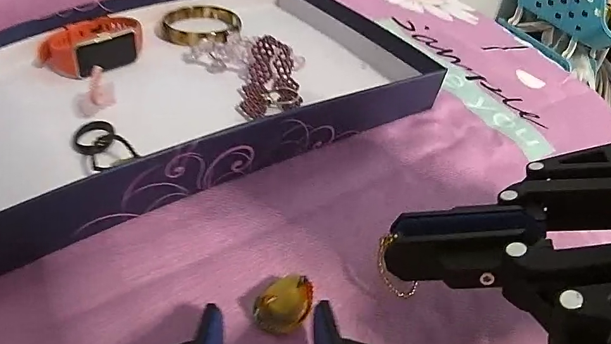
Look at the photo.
the small yellow pendant at x=282, y=308_width: 2.4 cm
the small yellow pendant at x=282, y=308 distance from lens: 12.8 cm
the small yellow pendant at x=282, y=308 ↔ the orange smartwatch at x=102, y=42 distance: 19.1 cm
